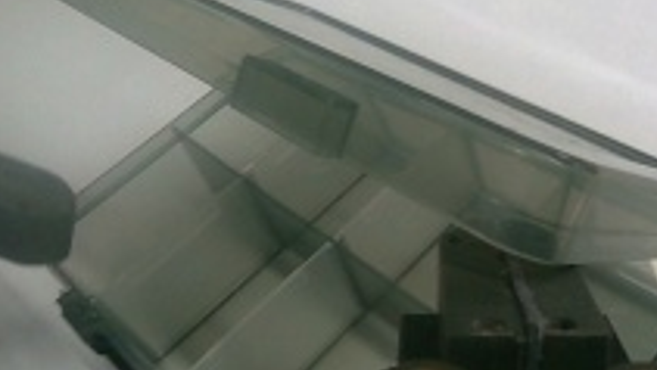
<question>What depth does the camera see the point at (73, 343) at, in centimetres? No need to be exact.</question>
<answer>27 cm</answer>
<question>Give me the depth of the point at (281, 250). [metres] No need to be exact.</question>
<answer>0.26 m</answer>
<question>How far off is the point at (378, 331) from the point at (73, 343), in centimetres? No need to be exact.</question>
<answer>12 cm</answer>
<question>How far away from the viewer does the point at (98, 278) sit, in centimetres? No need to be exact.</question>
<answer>27 cm</answer>
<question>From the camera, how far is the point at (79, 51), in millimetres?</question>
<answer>415 mm</answer>
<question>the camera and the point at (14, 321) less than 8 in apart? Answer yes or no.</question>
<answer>No</answer>
